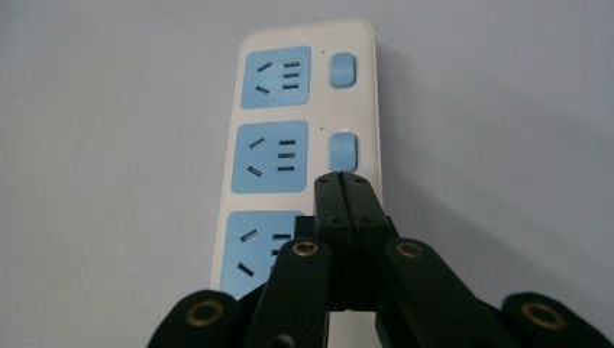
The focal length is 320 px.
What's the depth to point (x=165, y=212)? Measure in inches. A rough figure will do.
7 inches
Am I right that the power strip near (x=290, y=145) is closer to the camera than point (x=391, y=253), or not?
no
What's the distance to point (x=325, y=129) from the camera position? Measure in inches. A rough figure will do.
5 inches
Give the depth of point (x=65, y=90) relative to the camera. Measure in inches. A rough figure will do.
9 inches
